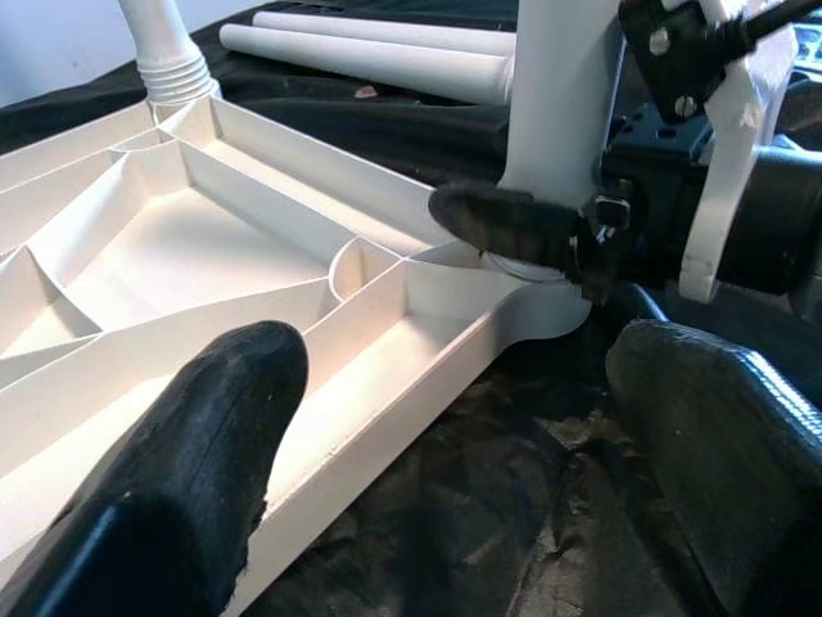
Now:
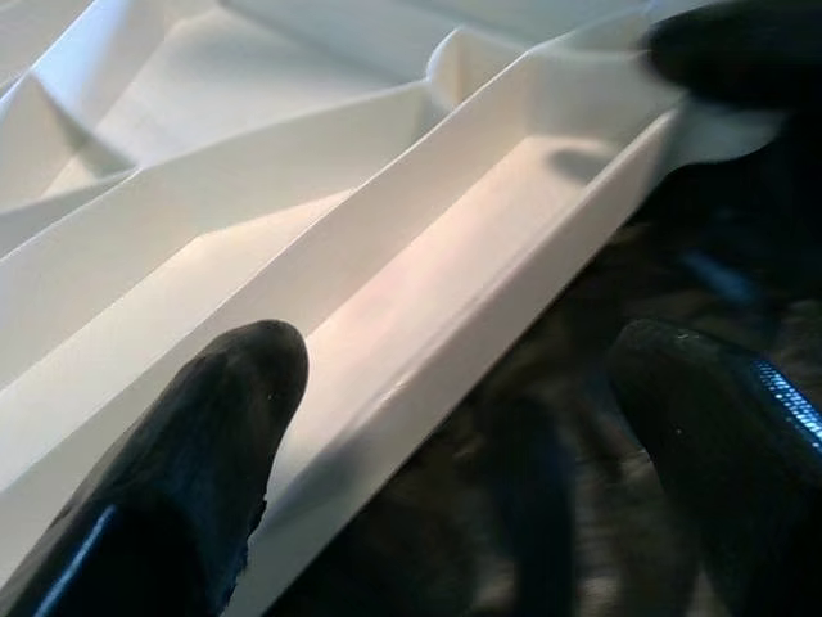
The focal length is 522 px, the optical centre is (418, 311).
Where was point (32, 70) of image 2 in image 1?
[27, 243]
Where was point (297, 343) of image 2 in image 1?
on the gripper
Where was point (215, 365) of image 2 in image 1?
on the gripper
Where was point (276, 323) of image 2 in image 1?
on the gripper
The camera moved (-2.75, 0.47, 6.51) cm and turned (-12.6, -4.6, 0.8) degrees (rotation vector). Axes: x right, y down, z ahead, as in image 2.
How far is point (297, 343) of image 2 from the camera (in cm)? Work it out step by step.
In image 1: it moves with the camera, so can't triangulate
Depth: about 9.6 cm
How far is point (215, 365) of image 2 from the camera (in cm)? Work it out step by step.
In image 1: it moves with the camera, so can't triangulate
Depth: about 7.4 cm
